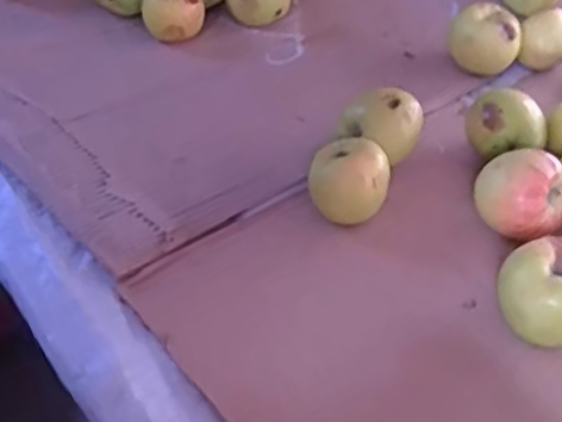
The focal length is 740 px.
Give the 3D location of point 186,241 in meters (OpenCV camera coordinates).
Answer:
(-0.066, 0.021, 0.533)

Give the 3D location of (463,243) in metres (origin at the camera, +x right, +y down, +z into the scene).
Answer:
(0.137, 0.025, 0.549)

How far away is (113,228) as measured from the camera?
1.740ft

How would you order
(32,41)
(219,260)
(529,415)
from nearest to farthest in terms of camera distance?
(529,415) → (219,260) → (32,41)

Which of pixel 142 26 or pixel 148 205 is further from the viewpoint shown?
pixel 142 26

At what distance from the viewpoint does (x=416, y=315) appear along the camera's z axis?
507mm

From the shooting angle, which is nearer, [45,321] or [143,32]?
[45,321]

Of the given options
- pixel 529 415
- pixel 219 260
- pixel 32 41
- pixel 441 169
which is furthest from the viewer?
pixel 32 41

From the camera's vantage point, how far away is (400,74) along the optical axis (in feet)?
2.353

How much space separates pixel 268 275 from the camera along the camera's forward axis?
522 millimetres

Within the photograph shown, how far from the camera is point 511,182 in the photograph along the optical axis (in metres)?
0.517

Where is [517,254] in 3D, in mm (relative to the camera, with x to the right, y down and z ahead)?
(155, 29, 476)

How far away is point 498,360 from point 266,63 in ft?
1.227

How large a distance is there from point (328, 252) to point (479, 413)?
0.511 feet

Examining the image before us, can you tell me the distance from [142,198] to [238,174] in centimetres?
7.7

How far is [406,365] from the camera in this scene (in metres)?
0.484

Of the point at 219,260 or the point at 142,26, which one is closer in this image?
the point at 219,260

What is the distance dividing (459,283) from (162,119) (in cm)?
28.2

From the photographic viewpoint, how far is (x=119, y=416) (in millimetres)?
435

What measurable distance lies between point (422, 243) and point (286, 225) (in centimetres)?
10.2

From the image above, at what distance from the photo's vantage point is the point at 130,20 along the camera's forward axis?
759 mm

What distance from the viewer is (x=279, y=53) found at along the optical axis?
732 millimetres

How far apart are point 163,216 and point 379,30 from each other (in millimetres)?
359
